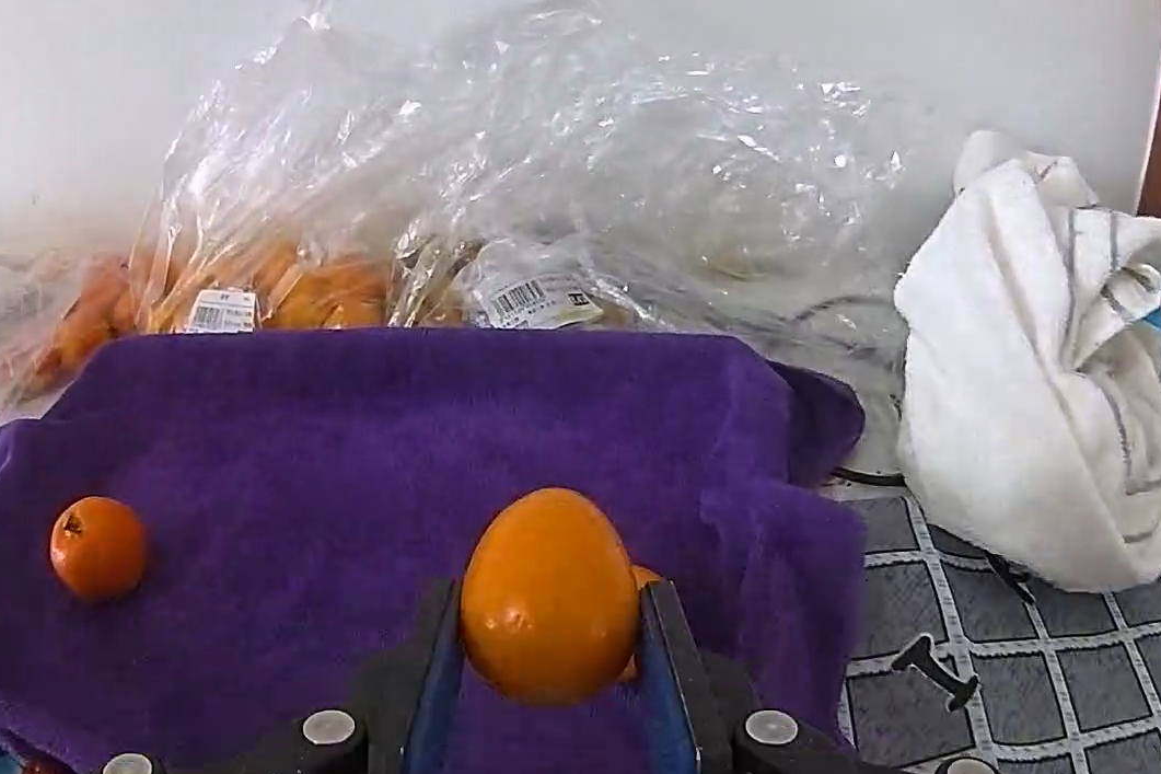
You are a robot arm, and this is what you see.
Depth check: which is nearer the camera, the large orange at pixel (550, 600) or the purple towel at pixel (308, 476)? Answer: I'd say the large orange.
Tell me the distance between the large orange at pixel (550, 600) and the purple towel at pixel (308, 476). Give it in centimetres. Answer: Around 19.7cm, point to point.
What distance is the white cloth at pixel (1037, 417) from the camera at (centimetres)? Answer: About 18.2cm from the camera.
How wide is the large orange at pixel (550, 600) where the fingers would close on it (centimetres)? Answer: 2.9cm wide.
